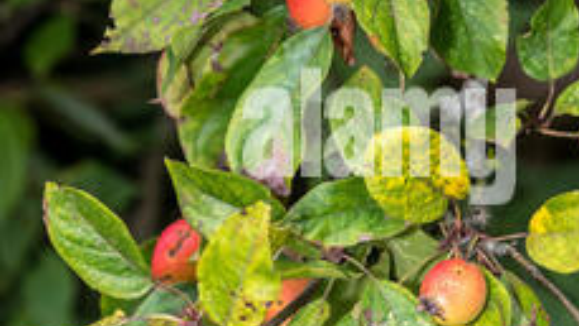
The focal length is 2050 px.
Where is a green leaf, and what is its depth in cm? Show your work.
Position in the image: (279, 107)
Edge pixels: (249, 173), (317, 29)
Size in pixels = sqrt((317 - 249)**2 + (173 - 29)**2) = 159 px
Real size ~ 4.8 cm
Depth = focal length * real size / size in pixels = 2050 * 4.8 / 159 = 61.9 cm
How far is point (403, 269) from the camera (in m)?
0.634
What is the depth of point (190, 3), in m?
0.641
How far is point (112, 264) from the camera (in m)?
0.642
